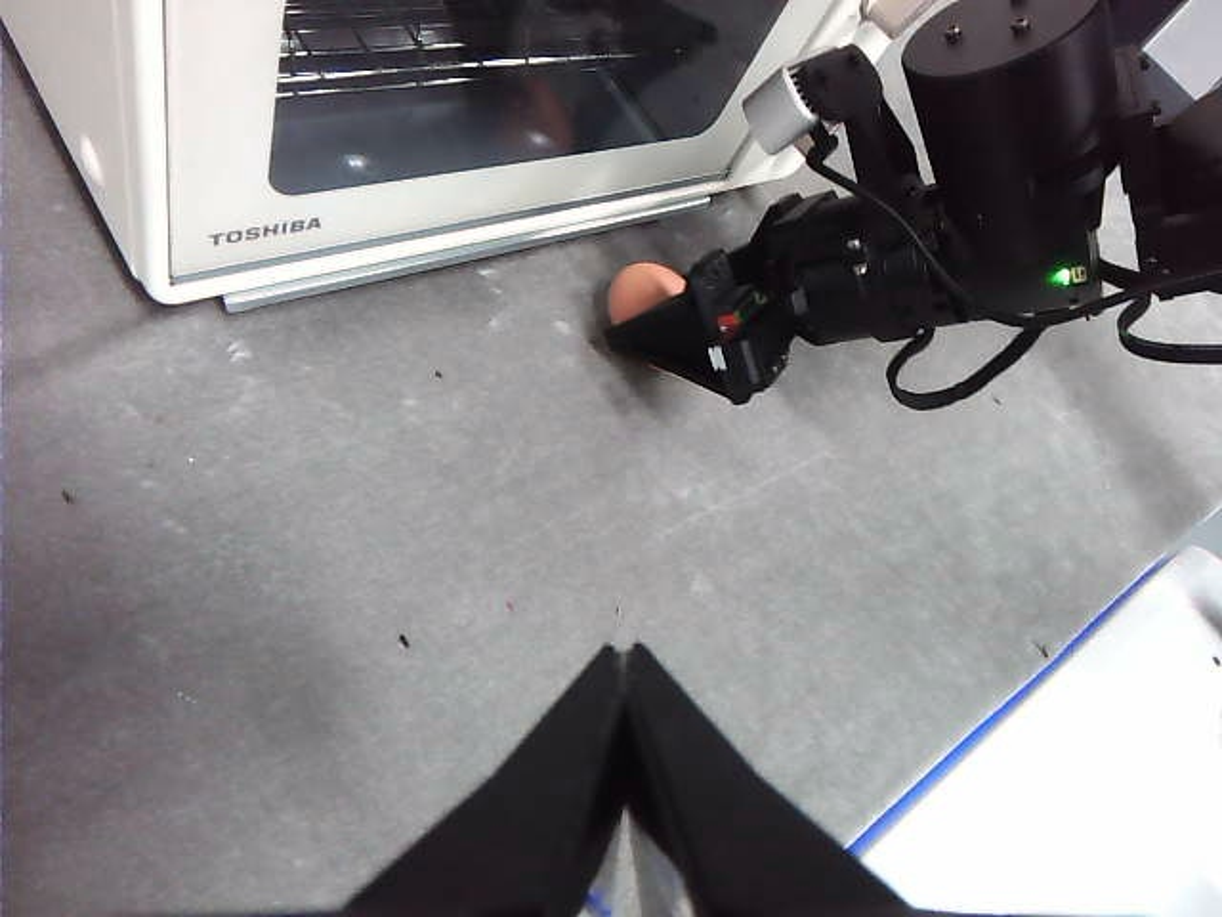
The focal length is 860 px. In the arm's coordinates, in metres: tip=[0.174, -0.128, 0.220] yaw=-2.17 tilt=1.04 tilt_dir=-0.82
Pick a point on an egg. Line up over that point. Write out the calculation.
Egg: pixel (642, 285)
Spot straight below the gripper: (412, 916)
Error right in the picture: about 0.067 m
Error up in the picture: about 0.273 m
Picture right, in the arm's axes = (cos(yaw), sin(yaw)) = (cos(-2.17), sin(-2.17)) = (-0.564, -0.826)
Picture up, in the arm's axes = (-sin(yaw), cos(yaw)) = (0.826, -0.564)
Move = error right * picture right + error up * picture up = 0.067 * (-0.564, -0.826) + 0.273 * (0.826, -0.564) = (0.188, -0.209) m
Goal = tip + move = (0.174, -0.128) + (0.188, -0.209) = (0.362, -0.337) m
Length of the move = sqrt(0.188^2 + (-0.209)^2) = 0.281 m
Already lined up (within 0.02 m)? 0.281 >= 0.02, so no
